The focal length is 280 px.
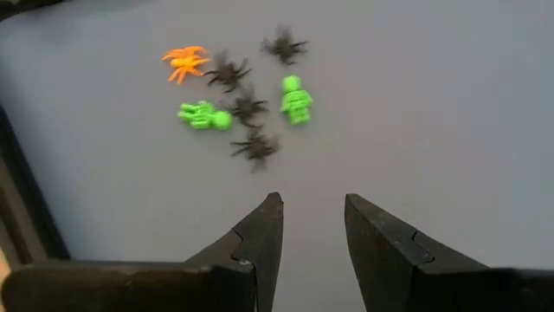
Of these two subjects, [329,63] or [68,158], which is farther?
[329,63]

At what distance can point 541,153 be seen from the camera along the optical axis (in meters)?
0.212

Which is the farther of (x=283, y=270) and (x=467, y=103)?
(x=467, y=103)

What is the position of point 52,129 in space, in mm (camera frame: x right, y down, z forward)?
(-148, -19, 181)

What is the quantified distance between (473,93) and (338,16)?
12.3 cm

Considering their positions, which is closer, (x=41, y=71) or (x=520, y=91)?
(x=41, y=71)

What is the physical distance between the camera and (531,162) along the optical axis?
0.209 metres

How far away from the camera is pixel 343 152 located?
19.8 cm

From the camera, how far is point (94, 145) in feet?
0.596

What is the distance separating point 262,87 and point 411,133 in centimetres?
11.4

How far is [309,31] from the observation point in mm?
218

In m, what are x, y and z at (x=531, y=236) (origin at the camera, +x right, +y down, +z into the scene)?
(0.178, 0.055, 0.196)

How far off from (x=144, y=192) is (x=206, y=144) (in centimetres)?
4.9

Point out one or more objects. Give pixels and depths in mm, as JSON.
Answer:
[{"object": "little spiders", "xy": [247, 109], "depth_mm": 196}]

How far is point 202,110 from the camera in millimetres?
189

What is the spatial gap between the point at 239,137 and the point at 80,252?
0.389 feet

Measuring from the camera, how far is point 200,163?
0.610ft

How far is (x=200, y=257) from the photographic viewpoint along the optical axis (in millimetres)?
60
